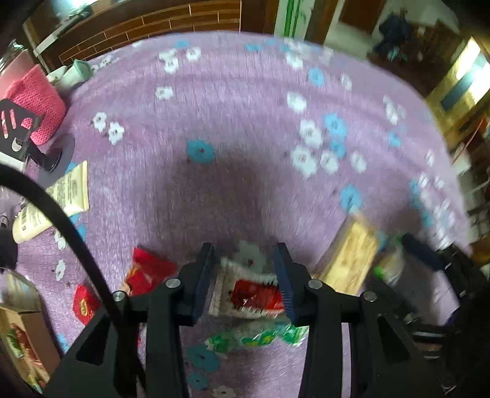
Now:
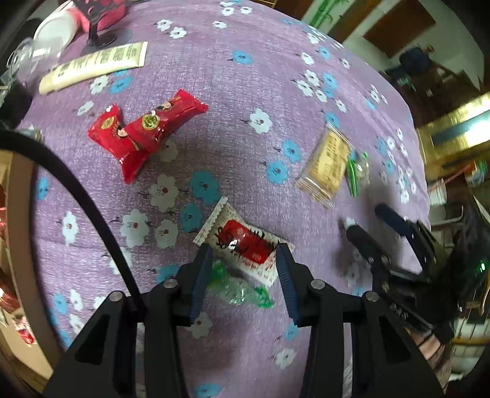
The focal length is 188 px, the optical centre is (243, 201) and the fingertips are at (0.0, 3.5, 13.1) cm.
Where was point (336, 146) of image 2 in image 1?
[358, 247]
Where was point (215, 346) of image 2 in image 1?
out of view
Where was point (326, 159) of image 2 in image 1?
[340, 272]
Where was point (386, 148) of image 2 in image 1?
[419, 192]
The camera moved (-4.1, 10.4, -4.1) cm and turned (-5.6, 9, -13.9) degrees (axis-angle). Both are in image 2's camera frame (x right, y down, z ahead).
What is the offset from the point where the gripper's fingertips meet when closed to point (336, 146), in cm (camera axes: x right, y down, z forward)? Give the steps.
Match in image 1: (358, 247)
Lens distortion: too large to triangulate
Depth by eye ≈ 18.1 cm
Right of the camera ≈ 10.1 cm
Down from the camera ≈ -5.9 cm
Offset = (right, down, depth) − fingertips = (10.1, -5.9, 18.1) − (0.0, 3.5, 13.1) = (10.1, -9.4, 5.0) cm
Is that point where the fingertips would close? no
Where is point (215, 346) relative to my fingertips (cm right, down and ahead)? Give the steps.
Match in image 1: out of view, so can't triangulate
Depth by eye ≈ 12.5 cm
Right of the camera ≈ -2.4 cm
Down from the camera ≈ 12.6 cm
Offset = (right, down, depth) − fingertips = (-2.4, 12.6, 12.5) − (0.0, 3.5, 13.1) = (-2.4, 9.1, -0.6) cm
Is that point where the fingertips would close? no
